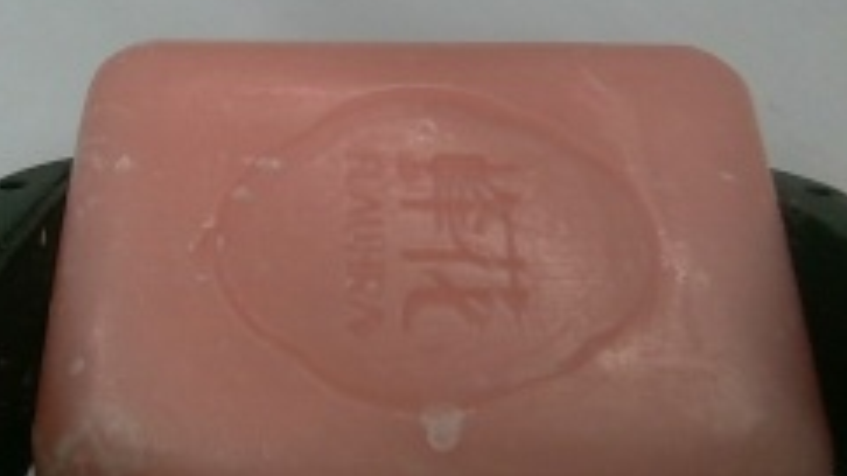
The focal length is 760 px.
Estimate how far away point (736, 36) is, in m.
0.130
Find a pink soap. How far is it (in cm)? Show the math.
Location: (425, 313)
Opposite edges: (58, 285), (797, 291)
Apparent size = √((797 - 58)² + (291 - 285)²) = 739 px
Physical size ≈ 7.3 cm
Distance = focal length · physical size / apparent size = 760 · 7.3 / 739 = 7.5 cm
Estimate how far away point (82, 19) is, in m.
0.136
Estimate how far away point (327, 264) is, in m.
0.073
